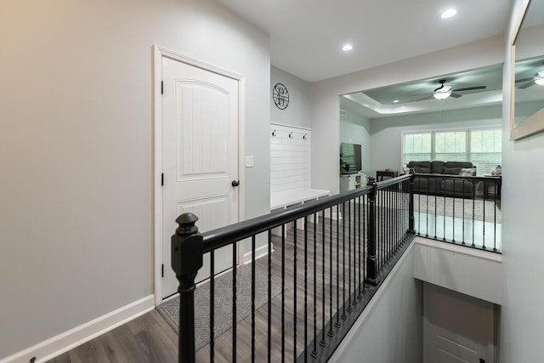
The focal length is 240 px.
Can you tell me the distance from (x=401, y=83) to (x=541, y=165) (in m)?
3.10

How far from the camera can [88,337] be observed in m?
1.63

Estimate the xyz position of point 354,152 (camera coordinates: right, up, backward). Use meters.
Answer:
(2.77, 0.97, -7.87)

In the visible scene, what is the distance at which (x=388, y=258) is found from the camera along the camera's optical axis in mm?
2611

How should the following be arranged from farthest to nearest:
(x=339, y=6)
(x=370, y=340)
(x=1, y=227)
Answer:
1. (x=339, y=6)
2. (x=370, y=340)
3. (x=1, y=227)

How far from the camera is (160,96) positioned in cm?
197

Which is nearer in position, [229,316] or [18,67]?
[18,67]

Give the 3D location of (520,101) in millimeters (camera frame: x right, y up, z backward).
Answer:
(1779, 572, -1686)

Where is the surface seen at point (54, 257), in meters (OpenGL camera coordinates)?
(-1.39, -0.49, -1.51)

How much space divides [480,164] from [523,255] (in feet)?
24.8

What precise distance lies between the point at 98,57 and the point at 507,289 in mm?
4127

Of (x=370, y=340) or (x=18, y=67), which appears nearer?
(x=18, y=67)

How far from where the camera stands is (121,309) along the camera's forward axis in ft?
5.87

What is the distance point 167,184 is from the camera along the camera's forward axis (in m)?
2.05

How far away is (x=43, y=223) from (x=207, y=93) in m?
1.62

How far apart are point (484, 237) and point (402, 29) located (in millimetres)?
3027

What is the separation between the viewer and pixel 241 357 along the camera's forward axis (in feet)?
4.88

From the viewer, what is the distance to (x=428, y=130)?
8250 mm

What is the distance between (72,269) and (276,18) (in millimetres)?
3034

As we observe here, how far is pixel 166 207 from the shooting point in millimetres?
2041

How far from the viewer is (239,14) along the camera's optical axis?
258 cm

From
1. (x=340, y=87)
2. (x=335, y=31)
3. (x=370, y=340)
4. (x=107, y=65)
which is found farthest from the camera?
(x=340, y=87)

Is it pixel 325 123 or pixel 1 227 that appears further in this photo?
pixel 325 123
